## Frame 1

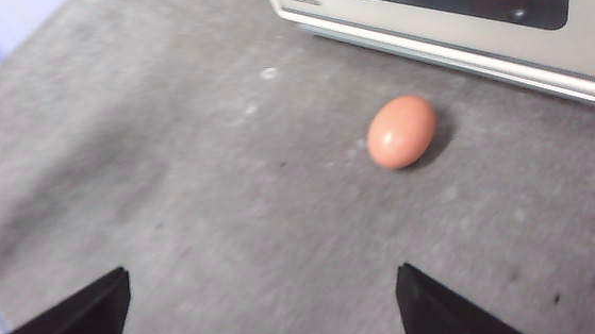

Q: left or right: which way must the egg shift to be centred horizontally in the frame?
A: left
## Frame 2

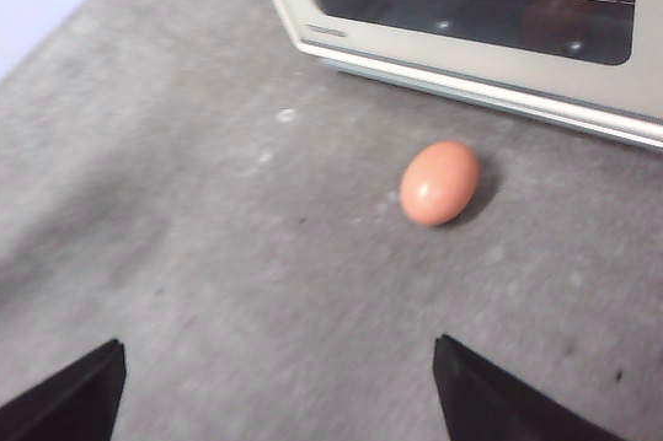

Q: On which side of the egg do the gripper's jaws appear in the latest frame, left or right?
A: left
